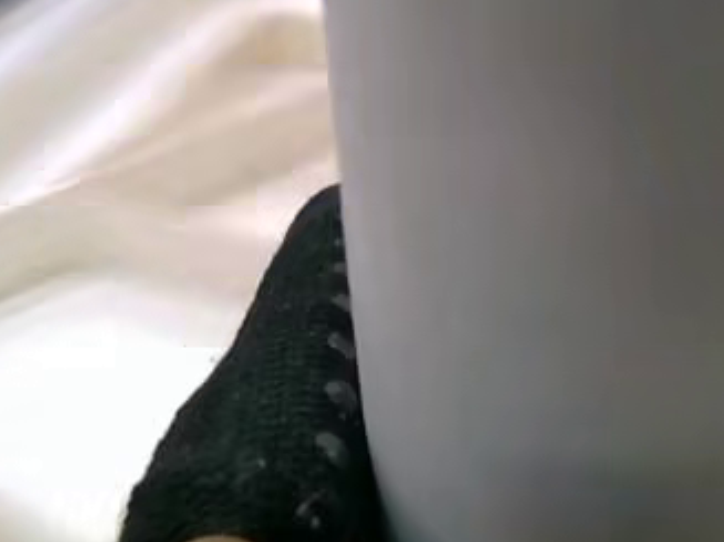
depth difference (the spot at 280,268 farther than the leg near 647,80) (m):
0.029
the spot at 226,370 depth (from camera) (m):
0.068
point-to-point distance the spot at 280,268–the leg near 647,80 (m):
0.038
